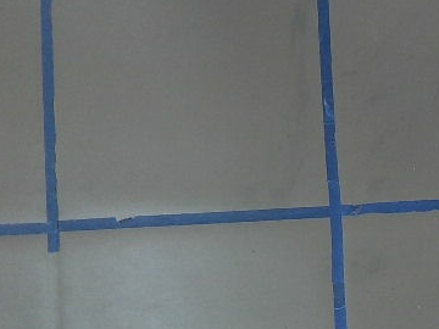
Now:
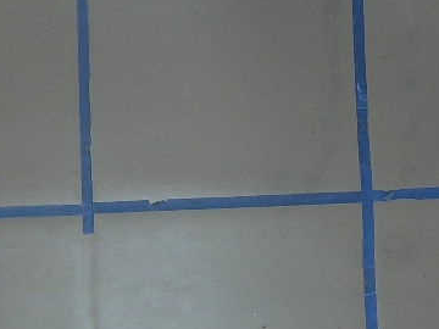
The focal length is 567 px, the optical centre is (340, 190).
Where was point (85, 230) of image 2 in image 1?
[51, 249]
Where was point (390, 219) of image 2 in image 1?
[359, 234]
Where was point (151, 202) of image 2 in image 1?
[118, 220]
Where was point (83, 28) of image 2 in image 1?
[47, 45]
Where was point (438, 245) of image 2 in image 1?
[406, 258]
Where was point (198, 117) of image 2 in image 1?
[165, 134]
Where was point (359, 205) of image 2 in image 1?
[327, 220]
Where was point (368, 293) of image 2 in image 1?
[338, 307]
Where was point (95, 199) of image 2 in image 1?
[61, 217]
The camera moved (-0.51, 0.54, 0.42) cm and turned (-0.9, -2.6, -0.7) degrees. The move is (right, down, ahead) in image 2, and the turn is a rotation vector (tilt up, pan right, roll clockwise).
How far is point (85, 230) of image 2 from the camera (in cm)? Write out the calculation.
In image 1: (51, 249)
Lens distortion: small
With the camera's turn undone = (51, 249) rotated by (0.9, 2.6, 0.7) degrees = (82, 236)
Parallax in y = 236 − 230 = 6 px, too small to triangulate
Depth ≈ 50.0 cm
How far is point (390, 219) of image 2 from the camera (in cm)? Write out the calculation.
In image 1: (359, 234)
Lens distortion: small
With the camera's turn undone = (359, 234) rotated by (0.9, 2.6, 0.7) degrees = (384, 226)
Parallax in y = 226 − 219 = 7 px, too small to triangulate
Depth ≈ 49.1 cm
